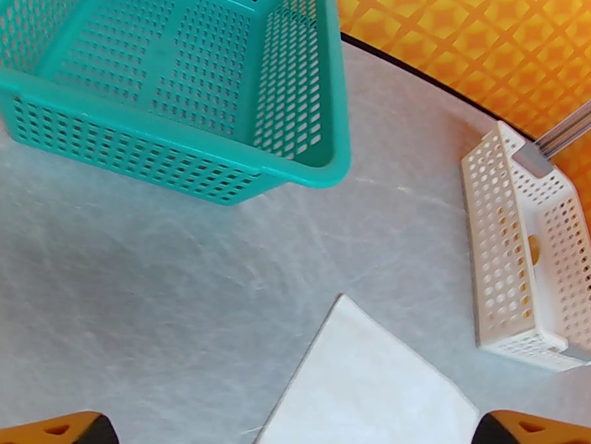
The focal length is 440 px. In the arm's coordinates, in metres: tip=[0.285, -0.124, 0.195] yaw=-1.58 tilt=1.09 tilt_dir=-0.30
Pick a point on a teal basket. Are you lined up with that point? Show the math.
Teal basket: pixel (163, 41)
Where the gripper would land if lowered vertically: (117, 433)
Offset right in the image ≈ -0.014 m (measured parallel to the ground, though from here the point appears right of the landing spot)
Offset up in the image ≈ 0.345 m
Image right, in the arm's axes = (cos(yaw), sin(yaw)) = (cos(-1.58), sin(-1.58)) = (-0.009, -1.000)
Image up, in the arm's axes = (-sin(yaw), cos(yaw)) = (1.000, -0.009)
Move = offset right · image right + offset up · image up = -0.014 · (-0.009, -1.000) + 0.345 · (1.000, -0.009) = (0.345, 0.011) m
New position = tip + move = (0.285, -0.124) + (0.345, 0.011) = (0.630, -0.113) m
Distance to move = √(0.345² + 0.011²) = 0.345 m
Lined up (within 0.02 m)? 0.345 ≥ 0.02, so no
